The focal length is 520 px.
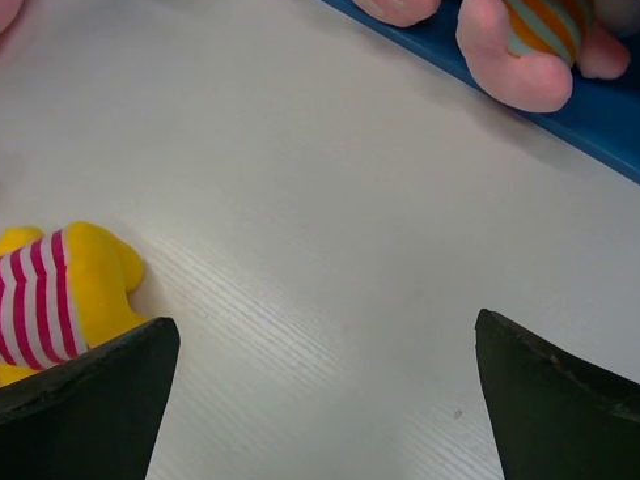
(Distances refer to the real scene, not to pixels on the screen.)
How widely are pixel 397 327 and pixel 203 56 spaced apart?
11.55 inches

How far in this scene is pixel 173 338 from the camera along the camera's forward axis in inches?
5.84

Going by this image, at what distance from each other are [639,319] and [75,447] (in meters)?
0.344

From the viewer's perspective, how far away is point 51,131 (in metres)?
0.443

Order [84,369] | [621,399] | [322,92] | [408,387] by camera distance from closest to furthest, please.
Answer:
[621,399], [84,369], [408,387], [322,92]

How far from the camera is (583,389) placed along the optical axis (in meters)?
0.084

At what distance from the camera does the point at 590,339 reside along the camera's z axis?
1.062 feet

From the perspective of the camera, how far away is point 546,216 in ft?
1.195

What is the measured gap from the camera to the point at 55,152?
0.433 meters

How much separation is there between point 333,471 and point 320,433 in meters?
0.024

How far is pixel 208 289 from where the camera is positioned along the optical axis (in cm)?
36.7

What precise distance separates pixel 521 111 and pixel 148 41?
1.084ft

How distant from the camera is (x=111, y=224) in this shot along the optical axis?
0.398m

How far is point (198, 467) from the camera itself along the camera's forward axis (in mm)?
317

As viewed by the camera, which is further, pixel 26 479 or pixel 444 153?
pixel 444 153

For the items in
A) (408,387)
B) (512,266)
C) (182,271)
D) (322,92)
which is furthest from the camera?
(322,92)

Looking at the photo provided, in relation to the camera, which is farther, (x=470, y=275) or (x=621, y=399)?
(x=470, y=275)

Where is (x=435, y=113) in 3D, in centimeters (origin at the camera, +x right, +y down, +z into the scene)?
(9.2, -10.1, 41.3)

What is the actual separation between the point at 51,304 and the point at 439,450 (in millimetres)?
239

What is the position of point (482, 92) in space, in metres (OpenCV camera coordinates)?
(0.130, -0.119, 0.413)

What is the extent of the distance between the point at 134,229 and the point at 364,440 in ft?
0.745

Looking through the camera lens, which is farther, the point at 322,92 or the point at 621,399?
the point at 322,92

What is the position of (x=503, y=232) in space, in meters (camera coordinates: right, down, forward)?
(0.130, -0.005, 0.362)
